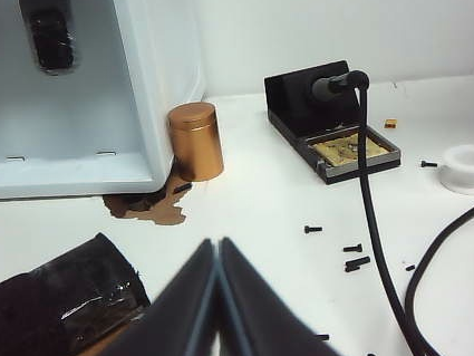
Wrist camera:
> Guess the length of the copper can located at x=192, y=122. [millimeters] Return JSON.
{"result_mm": 73}
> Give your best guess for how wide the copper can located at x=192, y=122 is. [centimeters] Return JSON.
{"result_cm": 4.4}
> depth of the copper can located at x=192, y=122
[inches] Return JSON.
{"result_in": 17.7}
